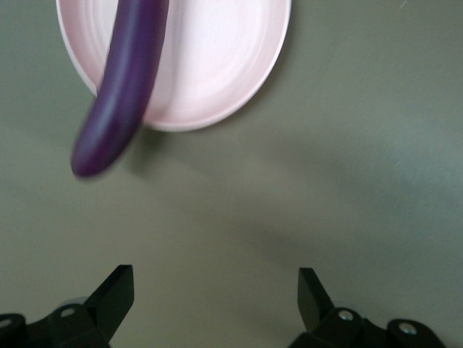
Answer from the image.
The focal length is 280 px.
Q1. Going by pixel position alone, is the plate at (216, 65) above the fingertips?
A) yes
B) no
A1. A

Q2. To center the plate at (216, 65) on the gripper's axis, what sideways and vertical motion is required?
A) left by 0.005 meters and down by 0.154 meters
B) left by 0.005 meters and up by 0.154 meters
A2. B

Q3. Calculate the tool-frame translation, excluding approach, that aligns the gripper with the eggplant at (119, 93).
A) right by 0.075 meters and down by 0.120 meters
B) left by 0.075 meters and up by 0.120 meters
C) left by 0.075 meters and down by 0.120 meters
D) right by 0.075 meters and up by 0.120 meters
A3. B

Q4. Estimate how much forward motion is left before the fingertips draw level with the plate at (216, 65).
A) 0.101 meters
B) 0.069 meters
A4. A

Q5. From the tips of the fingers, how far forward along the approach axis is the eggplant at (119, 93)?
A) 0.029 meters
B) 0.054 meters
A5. B

